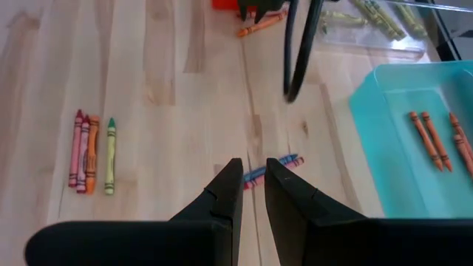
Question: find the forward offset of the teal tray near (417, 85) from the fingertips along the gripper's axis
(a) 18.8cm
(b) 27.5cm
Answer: b

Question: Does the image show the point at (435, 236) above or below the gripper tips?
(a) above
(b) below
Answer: b

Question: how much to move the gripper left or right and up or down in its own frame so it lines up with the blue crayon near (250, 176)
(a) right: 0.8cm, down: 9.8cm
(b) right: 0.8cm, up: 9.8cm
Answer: a

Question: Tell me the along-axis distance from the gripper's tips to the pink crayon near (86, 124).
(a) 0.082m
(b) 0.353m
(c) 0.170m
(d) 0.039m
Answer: c

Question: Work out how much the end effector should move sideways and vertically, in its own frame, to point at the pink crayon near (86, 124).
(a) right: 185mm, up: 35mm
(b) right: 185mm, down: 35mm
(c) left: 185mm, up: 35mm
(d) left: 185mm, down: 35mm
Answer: d

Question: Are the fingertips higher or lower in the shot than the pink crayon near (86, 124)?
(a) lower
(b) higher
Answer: a

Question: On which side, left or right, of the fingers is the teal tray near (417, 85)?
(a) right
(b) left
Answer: a

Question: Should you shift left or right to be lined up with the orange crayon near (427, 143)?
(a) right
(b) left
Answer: a

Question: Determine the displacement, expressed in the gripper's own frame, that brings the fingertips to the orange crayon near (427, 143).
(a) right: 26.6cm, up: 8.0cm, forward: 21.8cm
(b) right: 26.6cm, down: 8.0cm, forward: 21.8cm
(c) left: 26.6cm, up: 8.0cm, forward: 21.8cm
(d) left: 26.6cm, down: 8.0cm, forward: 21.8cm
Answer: b

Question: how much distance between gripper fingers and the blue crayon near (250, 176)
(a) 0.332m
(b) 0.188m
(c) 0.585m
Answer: b

